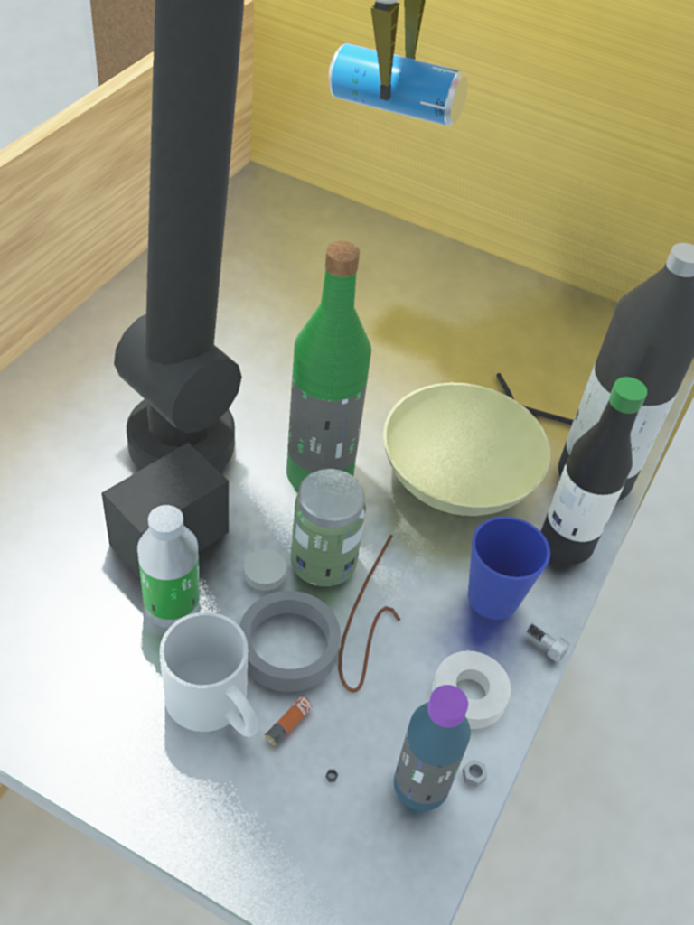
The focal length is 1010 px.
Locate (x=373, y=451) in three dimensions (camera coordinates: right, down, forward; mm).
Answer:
(30, -13, 1148)

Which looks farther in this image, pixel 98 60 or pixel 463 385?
pixel 98 60

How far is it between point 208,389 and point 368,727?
366 millimetres

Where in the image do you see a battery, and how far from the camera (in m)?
[288,721], 0.903 m

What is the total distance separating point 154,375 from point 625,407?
45.5 cm

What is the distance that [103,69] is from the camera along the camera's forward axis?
9.364 ft

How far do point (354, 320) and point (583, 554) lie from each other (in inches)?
13.81

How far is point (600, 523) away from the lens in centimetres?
101.9

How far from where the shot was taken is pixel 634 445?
1.06 meters

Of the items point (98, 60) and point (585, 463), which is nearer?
point (585, 463)

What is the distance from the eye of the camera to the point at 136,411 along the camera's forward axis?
110.9 cm

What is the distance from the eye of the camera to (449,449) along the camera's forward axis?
1.15 m

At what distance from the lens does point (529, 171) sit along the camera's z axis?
4.282ft

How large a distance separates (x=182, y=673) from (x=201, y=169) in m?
0.45

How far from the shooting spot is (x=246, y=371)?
3.988 ft

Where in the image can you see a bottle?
(643,354)

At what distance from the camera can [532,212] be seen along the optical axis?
1.34 meters

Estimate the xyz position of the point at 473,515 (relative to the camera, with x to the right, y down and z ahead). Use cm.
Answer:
(13.3, 5.6, 106.0)

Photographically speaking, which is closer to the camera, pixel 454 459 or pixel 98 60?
pixel 454 459
